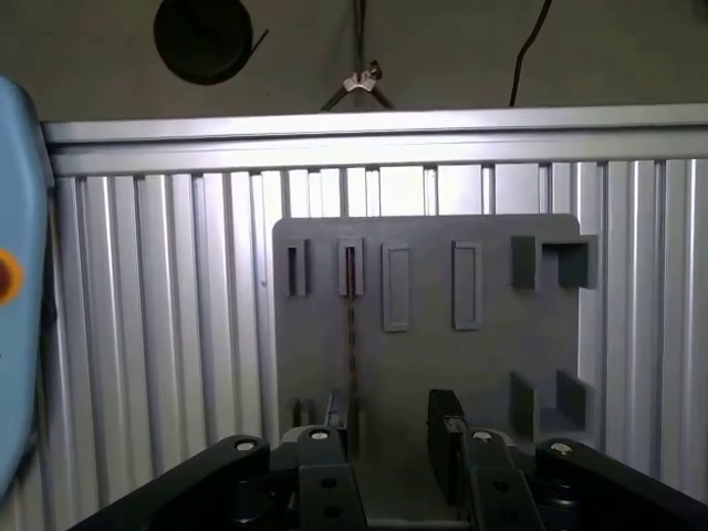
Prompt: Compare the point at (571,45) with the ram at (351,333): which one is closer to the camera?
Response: The ram at (351,333)

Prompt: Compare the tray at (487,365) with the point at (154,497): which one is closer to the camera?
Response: The point at (154,497)

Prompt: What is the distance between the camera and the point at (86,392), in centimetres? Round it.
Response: 30 cm

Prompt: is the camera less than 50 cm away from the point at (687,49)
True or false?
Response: False

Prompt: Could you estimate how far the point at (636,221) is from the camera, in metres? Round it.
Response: 0.30 m

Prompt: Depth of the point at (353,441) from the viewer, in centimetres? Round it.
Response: 29 cm

